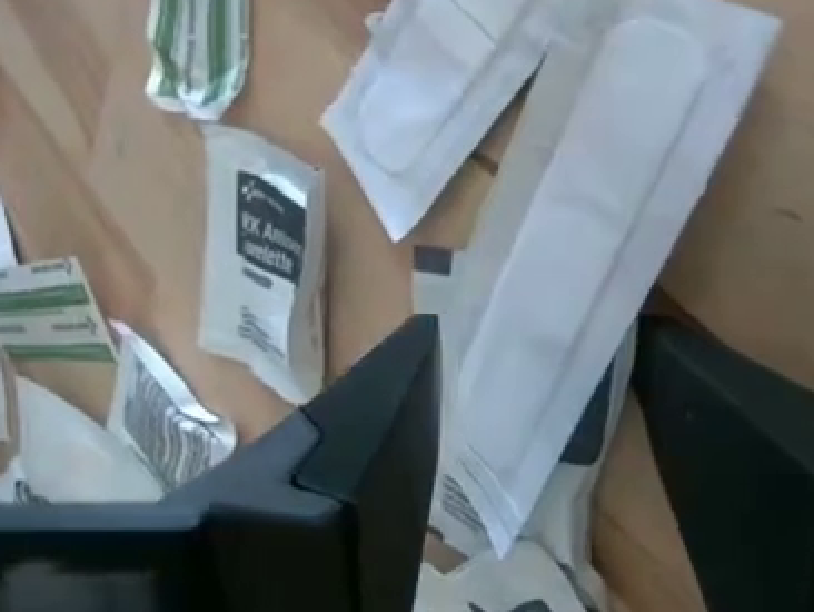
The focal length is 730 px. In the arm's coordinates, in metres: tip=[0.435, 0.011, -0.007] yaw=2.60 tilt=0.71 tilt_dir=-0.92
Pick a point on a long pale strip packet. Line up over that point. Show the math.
Long pale strip packet: at (659, 54)
Spot straight below the gripper: (560, 353)
Offset right in the picture ≈ 0.012 m
Offset up in the picture ≈ 0.044 m
Picture right, in the arm's axes = (cos(yaw), sin(yaw)) = (cos(2.60), sin(2.60)) = (-0.857, 0.516)
Picture up, in the arm's axes = (-sin(yaw), cos(yaw)) = (-0.516, -0.857)
Move = offset right · picture right + offset up · picture up = 0.012 · (-0.857, 0.516) + 0.044 · (-0.516, -0.857) = (-0.033, -0.032) m
New position = tip + move = (0.435, 0.011) + (-0.033, -0.032) = (0.402, -0.021) m
Length of the move = √((-0.033)² + (-0.032)²) = 0.046 m
Lined up already (within 0.02 m)? 0.046 ≥ 0.02, so no
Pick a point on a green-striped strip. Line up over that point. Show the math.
Green-striped strip: at (65, 297)
Spot straight below the gripper: (560, 353)
Offset right in the picture ≈ -0.187 m
Offset up in the picture ≈ -0.018 m (measured in the arm's xy plane; from this camera angle, the point appears above the landing spot)
Picture right, in the arm's axes = (cos(yaw), sin(yaw)) = (cos(2.60), sin(2.60)) = (-0.857, 0.516)
Picture up, in the arm's axes = (-sin(yaw), cos(yaw)) = (-0.516, -0.857)
Move = offset right · picture right + offset up · picture up = -0.187 · (-0.857, 0.516) + (-0.018) · (-0.516, -0.857) = (0.170, -0.081) m
New position = tip + move = (0.435, 0.011) + (0.170, -0.081) = (0.605, -0.070) m
Length of the move = √(0.170² + (-0.081)²) = 0.188 m
Lined up already (within 0.02 m)? 0.188 ≥ 0.02, so no
